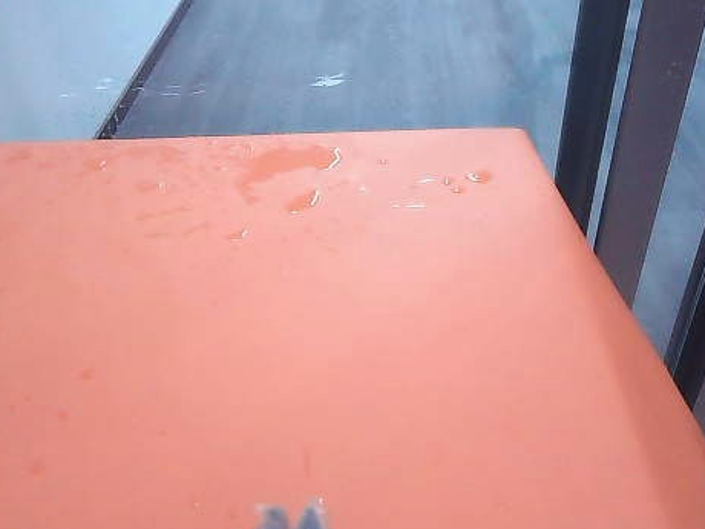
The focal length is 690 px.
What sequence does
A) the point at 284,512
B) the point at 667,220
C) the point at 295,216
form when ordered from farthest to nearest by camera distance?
the point at 667,220 > the point at 295,216 > the point at 284,512

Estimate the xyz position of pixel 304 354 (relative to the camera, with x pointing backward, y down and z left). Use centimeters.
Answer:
(-32.8, 4.2, 2.3)

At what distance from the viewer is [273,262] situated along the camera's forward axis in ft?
1.253

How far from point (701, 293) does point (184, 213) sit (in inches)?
16.73

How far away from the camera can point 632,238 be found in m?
0.487

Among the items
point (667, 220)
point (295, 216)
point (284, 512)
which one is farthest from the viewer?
point (667, 220)

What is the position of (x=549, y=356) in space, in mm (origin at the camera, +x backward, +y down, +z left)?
(-320, 42, -90)

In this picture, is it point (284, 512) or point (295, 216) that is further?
point (295, 216)

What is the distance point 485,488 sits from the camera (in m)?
0.270

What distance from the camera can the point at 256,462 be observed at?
0.285 meters

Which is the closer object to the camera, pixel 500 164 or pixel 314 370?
pixel 314 370

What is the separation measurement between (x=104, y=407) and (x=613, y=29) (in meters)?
0.427

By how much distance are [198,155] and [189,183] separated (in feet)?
0.114

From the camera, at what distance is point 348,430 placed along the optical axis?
0.294 meters

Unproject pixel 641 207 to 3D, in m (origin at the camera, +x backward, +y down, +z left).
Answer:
(-0.473, -0.039, -0.197)

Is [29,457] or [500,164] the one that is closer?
[29,457]

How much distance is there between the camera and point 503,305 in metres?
0.346

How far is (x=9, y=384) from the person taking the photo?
32.5 cm

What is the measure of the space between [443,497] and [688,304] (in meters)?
0.419

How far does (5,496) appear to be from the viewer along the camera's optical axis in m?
0.280

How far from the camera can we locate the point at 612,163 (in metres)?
0.460

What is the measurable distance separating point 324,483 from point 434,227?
0.567 ft

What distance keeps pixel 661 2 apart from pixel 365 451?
0.998 feet
